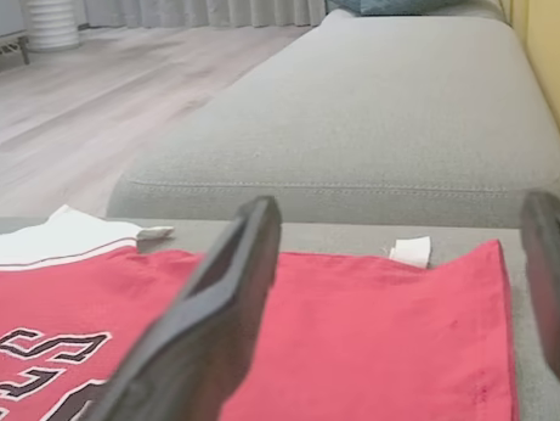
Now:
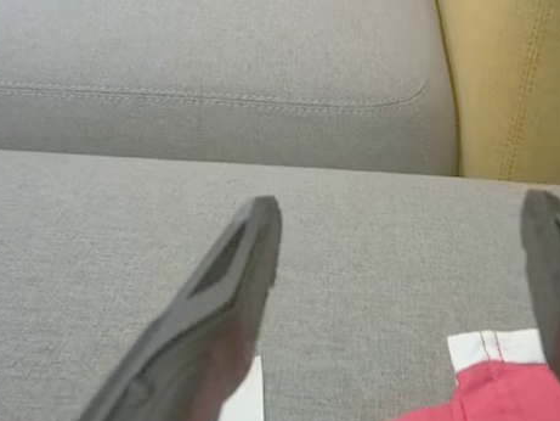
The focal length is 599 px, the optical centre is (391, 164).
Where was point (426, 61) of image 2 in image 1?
[559, 158]
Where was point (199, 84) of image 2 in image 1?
[381, 179]
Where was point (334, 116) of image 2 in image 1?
[489, 200]
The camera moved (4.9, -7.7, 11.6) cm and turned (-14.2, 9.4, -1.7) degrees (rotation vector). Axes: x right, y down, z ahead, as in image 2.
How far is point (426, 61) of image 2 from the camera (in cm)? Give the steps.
Match in image 1: (559, 158)
Lens distortion: small
Corrected for the turn = (559, 158) rotated by (14.2, -9.4, 1.7) degrees = (462, 12)
Parallax in y = 12 − 61 = -49 px
Pixels from centre = 12 − 164 = -152 px
Depth = (focal length × move down − pixels from centre × move ahead) ÷ parallax = (599 × (-7.7) − (-152) × 11.6) ÷ (-49) = (-4612.3 − (-1763.2)) ÷ (-49) = -2849.1 ÷ (-49) = 58.1 cm
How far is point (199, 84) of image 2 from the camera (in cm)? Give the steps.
Match in image 1: (381, 179)
Lens distortion: small
Corrected for the turn = (381, 179) rotated by (14.2, -9.4, 1.7) degrees = (281, 25)
Parallax in x = 281 − 199 = 82 px
Pixels from centre = 281 − 391 = -110 px
Depth = (focal length × move right − pixels from centre × move ahead) ÷ parallax = (599 × 4.9 − (-110) × 11.6) ÷ 82 = (2935.1 − (-1276)) ÷ 82 = 4211.1 ÷ 82 = 51.4 cm
